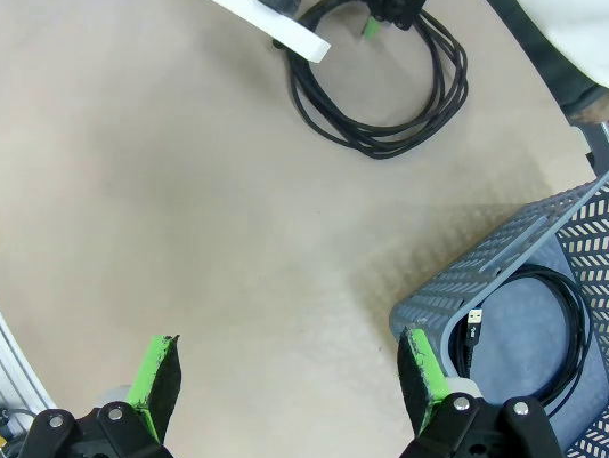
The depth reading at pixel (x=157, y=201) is 0.329 m.
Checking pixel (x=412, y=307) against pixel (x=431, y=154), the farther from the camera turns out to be pixel (x=431, y=154).
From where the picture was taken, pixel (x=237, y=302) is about 0.332 m away.
